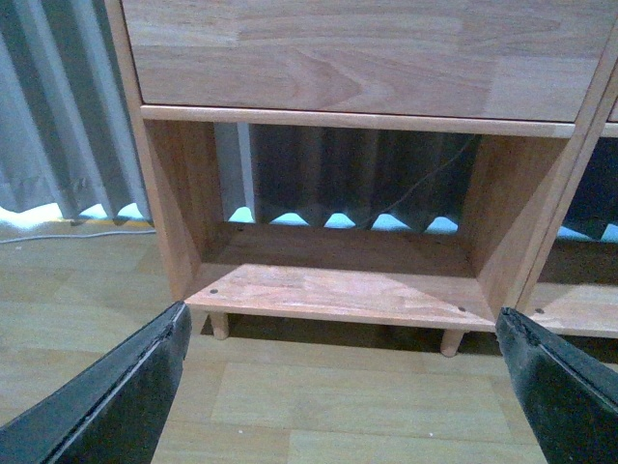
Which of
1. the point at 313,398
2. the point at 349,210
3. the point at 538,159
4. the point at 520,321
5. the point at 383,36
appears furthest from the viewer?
the point at 349,210

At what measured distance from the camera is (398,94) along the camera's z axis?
1.511 feet

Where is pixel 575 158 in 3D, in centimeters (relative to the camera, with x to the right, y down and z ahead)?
(33.7, -10.0, 48.1)

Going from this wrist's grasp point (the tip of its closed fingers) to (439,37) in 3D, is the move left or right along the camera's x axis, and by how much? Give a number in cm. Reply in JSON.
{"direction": "right", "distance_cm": 13.7}

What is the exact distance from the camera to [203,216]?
0.763m

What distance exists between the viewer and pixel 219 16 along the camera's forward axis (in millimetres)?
432

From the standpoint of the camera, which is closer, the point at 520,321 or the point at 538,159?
the point at 520,321

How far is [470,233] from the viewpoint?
0.790 metres

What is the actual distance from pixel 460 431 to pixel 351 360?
21.9 centimetres

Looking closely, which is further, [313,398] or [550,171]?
[313,398]

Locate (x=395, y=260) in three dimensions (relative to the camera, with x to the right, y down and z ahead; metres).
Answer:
(0.180, 0.048, 0.799)

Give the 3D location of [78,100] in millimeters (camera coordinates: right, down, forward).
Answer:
(-538, -321, 893)

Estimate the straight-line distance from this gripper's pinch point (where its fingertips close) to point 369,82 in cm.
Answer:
41.4

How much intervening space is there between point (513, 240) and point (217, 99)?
1.624ft

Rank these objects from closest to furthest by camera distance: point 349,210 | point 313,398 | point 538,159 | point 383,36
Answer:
point 383,36
point 538,159
point 313,398
point 349,210

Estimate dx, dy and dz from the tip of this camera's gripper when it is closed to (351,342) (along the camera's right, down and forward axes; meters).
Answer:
(0.077, 0.187, 0.665)

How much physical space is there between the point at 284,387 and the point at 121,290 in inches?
17.52

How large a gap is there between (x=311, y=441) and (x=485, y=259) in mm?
445

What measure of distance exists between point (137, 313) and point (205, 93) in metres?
0.528

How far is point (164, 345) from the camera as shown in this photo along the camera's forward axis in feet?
0.278

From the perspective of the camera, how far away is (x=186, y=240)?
704mm

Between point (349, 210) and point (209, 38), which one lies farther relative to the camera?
point (349, 210)

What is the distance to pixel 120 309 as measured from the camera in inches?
32.27

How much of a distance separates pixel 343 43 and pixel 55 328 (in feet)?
2.535

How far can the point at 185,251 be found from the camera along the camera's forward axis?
2.317ft

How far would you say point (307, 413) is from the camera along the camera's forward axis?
657mm

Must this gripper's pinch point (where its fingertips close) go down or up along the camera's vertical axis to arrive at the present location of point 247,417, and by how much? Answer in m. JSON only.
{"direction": "down", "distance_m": 0.282}
